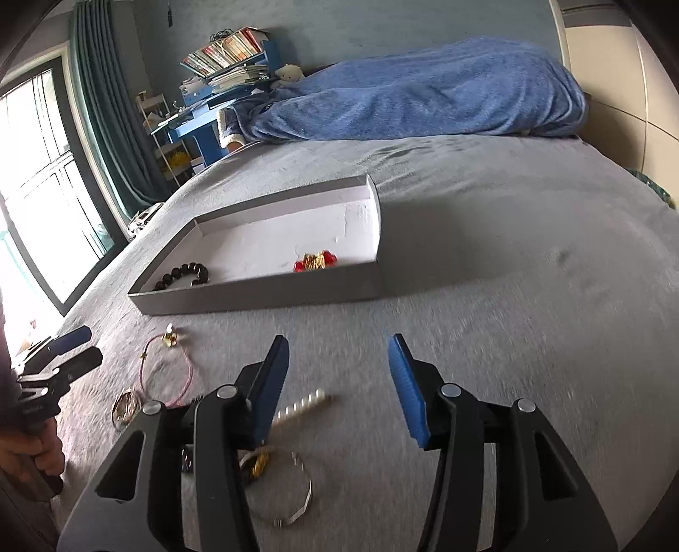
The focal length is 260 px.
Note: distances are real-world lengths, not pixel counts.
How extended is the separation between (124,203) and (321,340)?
2057mm

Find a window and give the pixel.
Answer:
[37, 190]

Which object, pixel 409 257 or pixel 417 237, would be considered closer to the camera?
pixel 409 257

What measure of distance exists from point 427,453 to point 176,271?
13.33 inches

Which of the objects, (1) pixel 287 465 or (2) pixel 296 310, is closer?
(1) pixel 287 465

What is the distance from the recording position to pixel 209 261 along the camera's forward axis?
1.041 feet

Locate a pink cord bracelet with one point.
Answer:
(166,373)

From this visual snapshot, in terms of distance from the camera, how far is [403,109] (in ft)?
2.229

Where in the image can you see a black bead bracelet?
[183, 271]

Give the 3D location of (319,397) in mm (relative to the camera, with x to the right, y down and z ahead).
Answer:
(-10, 73, 149)

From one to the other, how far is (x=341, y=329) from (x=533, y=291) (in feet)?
0.526

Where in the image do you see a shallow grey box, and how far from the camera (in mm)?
[264, 298], 213 mm

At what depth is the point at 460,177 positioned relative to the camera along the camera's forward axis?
363 millimetres

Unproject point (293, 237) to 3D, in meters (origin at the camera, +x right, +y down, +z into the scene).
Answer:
(-0.051, -0.049, 0.308)

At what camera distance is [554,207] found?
0.817 ft

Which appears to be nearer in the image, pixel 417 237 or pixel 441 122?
pixel 417 237

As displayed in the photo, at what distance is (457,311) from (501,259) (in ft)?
0.263

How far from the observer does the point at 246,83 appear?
0.943 meters

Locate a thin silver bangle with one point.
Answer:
[292,497]

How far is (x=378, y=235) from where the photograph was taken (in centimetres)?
21.1

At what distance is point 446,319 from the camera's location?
0.174 m

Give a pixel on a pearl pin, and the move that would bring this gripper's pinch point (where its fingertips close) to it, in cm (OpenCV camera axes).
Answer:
[302,406], offset (-2.2, 4.1, 1.6)

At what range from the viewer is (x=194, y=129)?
1274mm
